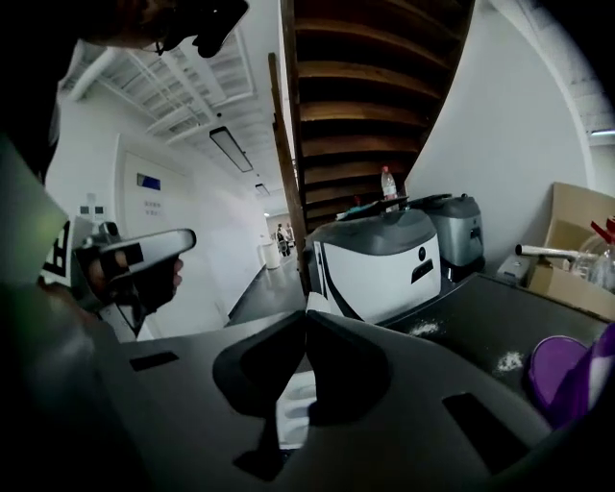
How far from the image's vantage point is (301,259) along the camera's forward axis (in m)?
1.609

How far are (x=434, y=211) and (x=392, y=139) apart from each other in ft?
2.659

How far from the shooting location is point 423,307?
285 millimetres

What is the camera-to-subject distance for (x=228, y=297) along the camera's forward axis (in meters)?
1.942

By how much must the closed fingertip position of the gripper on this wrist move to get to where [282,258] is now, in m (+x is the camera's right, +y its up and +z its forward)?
(-0.837, -0.517, 4.712)

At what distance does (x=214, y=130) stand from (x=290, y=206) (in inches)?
46.90

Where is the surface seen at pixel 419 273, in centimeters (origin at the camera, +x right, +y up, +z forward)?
(40.6, -11.8, 44.8)

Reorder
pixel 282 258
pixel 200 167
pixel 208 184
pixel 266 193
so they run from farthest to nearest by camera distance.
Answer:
pixel 282 258 > pixel 266 193 > pixel 208 184 > pixel 200 167

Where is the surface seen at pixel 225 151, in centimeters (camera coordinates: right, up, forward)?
(-107.2, 116.5, 155.8)

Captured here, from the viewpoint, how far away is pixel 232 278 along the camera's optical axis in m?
2.231

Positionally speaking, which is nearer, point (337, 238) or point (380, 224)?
point (380, 224)

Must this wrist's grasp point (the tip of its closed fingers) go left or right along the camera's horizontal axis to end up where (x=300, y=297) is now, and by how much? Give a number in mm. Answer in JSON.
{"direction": "left", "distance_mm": 108}

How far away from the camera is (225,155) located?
2.143m

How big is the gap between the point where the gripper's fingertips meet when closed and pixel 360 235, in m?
0.419

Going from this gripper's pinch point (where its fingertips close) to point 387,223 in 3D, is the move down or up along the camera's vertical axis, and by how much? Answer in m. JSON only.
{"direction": "up", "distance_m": 0.112}

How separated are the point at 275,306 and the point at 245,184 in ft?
11.246

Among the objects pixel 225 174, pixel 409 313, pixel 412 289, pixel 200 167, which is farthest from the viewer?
pixel 225 174

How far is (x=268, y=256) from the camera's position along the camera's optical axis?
414.3 centimetres

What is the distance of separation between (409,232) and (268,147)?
270.5cm

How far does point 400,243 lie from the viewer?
0.425 meters

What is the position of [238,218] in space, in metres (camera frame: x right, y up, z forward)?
(-1.543, 0.501, 3.035)

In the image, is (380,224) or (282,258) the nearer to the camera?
(380,224)

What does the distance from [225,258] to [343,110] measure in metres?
2.412

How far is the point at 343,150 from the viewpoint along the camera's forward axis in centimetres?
103.3

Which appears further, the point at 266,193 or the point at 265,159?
the point at 266,193

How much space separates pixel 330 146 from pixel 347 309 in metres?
1.125

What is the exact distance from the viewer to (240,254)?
109.59 inches
